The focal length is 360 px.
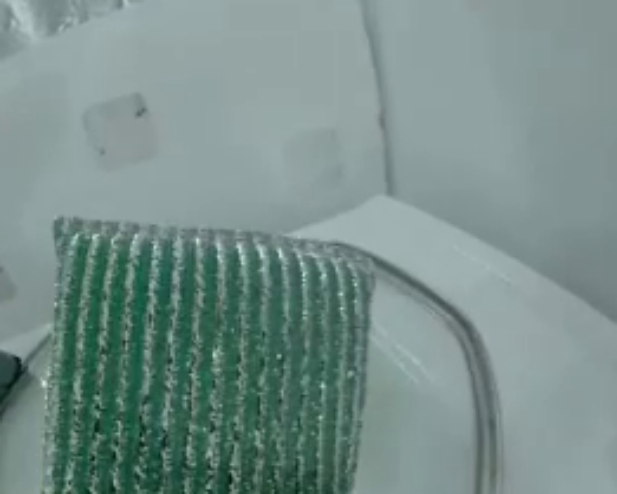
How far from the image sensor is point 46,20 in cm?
27.7

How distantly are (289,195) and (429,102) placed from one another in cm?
15.2

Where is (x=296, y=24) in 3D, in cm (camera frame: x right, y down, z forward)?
(-0.1, -20.2, 32.1)

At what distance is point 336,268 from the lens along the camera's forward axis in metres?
0.11

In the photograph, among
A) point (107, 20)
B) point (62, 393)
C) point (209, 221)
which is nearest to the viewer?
point (62, 393)

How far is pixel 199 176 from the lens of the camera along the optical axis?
0.33 m

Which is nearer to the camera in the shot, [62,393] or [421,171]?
[62,393]

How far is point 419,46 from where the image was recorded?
29.9cm

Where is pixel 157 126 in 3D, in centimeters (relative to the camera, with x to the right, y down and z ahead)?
(-12.8, -11.3, 30.1)

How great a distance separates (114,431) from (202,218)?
0.957 feet

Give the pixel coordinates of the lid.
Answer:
[452,405]

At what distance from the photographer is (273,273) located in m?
0.10

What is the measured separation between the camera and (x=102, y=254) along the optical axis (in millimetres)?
82

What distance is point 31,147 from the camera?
257mm

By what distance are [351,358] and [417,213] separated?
0.23 metres

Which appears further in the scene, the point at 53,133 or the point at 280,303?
the point at 53,133

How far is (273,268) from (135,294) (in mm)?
38

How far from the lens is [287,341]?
9.5cm
